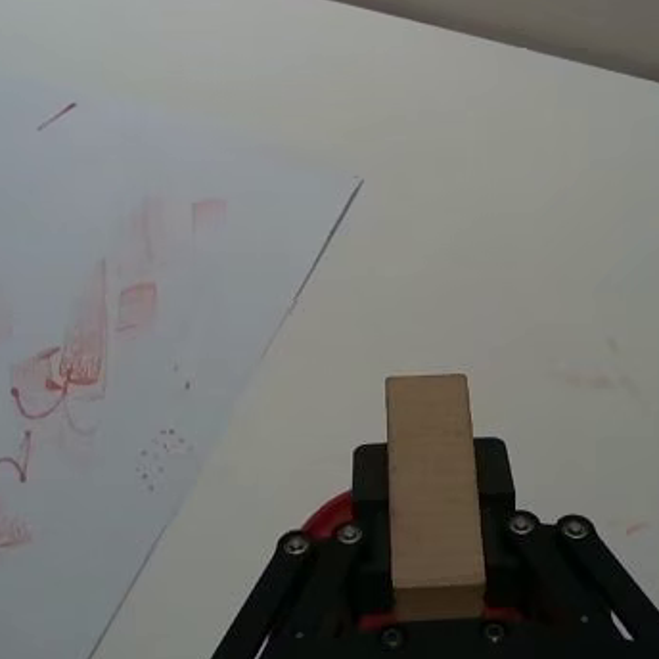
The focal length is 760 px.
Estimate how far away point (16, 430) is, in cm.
22.4
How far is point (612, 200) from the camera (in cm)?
31.0
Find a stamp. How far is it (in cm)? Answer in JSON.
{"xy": [431, 472], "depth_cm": 14.7}
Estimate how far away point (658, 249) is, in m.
0.296
